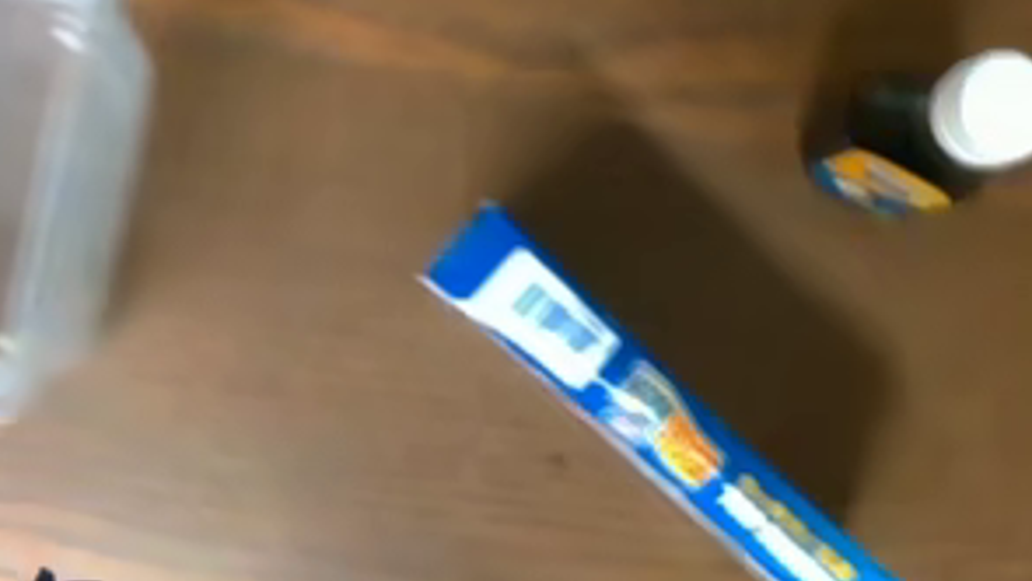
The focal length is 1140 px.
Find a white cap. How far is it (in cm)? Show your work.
Position in the image: (995, 106)
Edge pixels: (995, 50), (995, 169)
Apparent size = 169 - 50 = 119 px
True size ~ 3.2 cm
Distance = focal length * true size / apparent size = 1140 * 3.2 / 119 = 30.7 cm
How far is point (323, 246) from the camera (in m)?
0.37
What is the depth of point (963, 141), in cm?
31.0
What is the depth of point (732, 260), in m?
0.40
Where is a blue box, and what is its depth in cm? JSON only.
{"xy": [491, 274], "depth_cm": 28.3}
